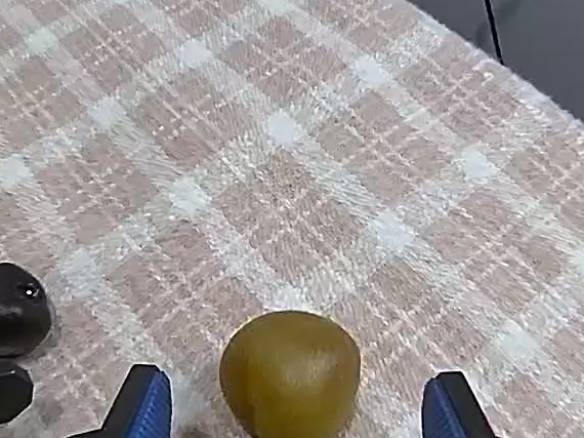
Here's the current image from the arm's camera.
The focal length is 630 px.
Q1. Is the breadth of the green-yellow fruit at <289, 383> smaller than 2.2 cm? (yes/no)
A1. no

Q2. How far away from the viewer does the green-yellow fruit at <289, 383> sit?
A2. Close to 5.3 in.

